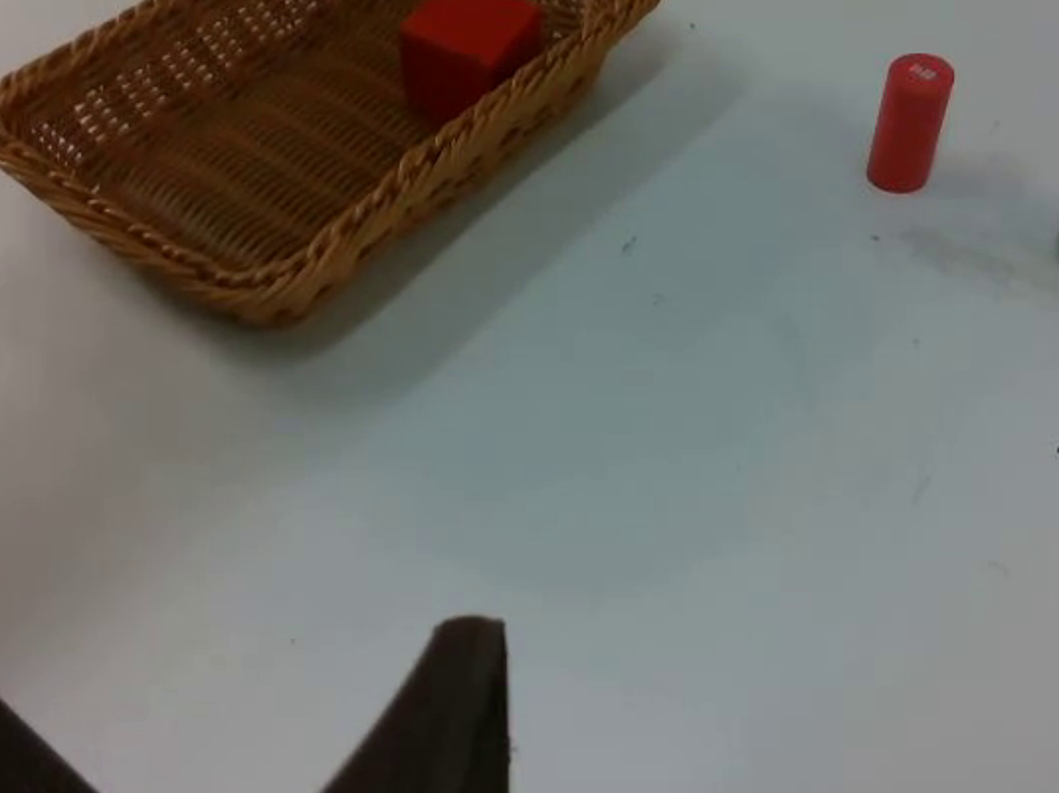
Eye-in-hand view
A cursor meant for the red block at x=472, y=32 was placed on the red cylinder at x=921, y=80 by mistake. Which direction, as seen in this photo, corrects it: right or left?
left

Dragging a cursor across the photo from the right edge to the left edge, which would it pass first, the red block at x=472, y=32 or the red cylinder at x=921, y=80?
the red cylinder

